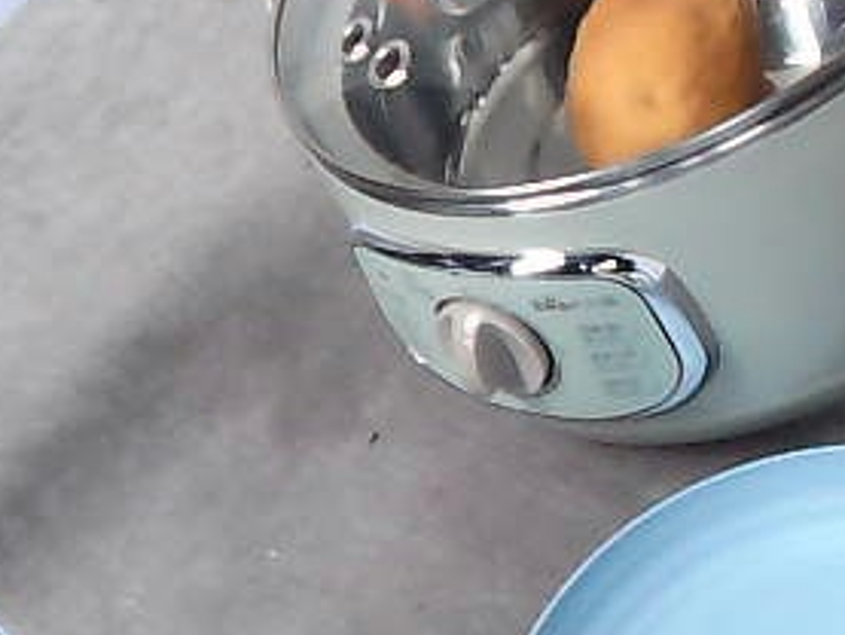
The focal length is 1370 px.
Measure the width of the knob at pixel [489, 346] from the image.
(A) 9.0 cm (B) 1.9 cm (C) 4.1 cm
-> (C)
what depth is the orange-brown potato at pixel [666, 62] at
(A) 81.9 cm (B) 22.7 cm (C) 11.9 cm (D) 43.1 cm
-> (D)
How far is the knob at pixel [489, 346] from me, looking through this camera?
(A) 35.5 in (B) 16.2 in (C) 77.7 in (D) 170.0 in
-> (B)
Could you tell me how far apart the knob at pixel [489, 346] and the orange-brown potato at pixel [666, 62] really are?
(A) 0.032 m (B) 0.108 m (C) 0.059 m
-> (B)
